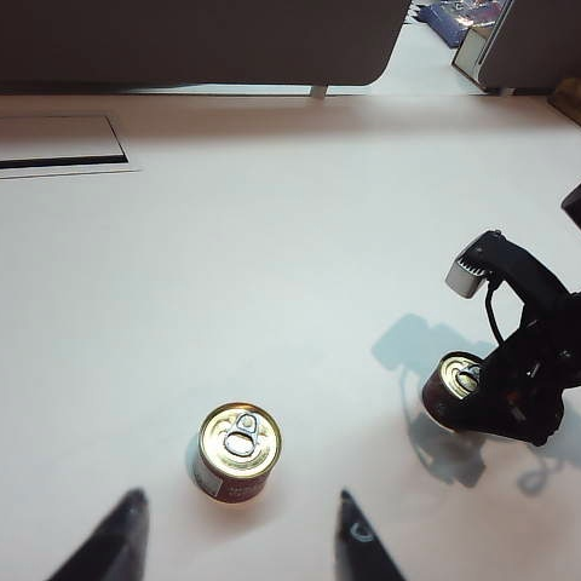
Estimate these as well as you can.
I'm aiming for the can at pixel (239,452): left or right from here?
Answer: Left
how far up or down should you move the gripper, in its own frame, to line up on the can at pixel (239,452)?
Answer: Down 17.9 centimeters
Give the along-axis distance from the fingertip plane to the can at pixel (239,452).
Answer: Approx. 19.1 centimeters
